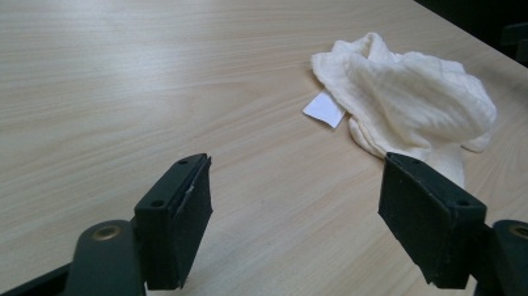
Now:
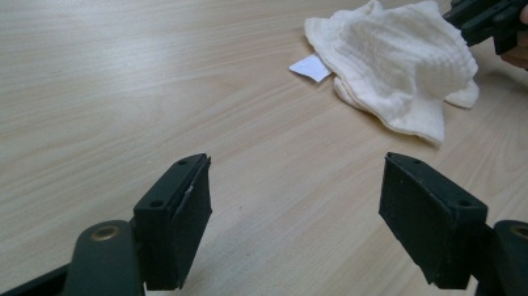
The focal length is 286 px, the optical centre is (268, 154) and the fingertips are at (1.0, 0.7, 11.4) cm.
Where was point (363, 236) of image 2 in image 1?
[367, 243]
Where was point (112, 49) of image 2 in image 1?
[125, 53]
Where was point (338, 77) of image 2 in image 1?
[353, 118]
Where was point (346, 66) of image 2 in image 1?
[360, 109]
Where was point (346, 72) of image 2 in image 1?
[361, 115]
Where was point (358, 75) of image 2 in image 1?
[373, 121]
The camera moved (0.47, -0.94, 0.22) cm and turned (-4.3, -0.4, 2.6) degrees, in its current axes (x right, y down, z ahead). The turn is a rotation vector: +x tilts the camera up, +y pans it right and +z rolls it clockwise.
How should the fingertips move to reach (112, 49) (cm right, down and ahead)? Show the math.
Same point in image 1: (125, 53)
Lens distortion: small, but the parallax is too slight for a reliable depth
Depth by eye ≈ 20.6 cm
Right of the camera ≈ -11.4 cm
Down from the camera ≈ -7.7 cm
From the fingertips = (right, down, depth) - fingertips = (-11.4, -7.7, 20.6) - (1.0, 0.7, 11.4) = (-12.4, -8.4, 9.2) cm
Between the fingers? no
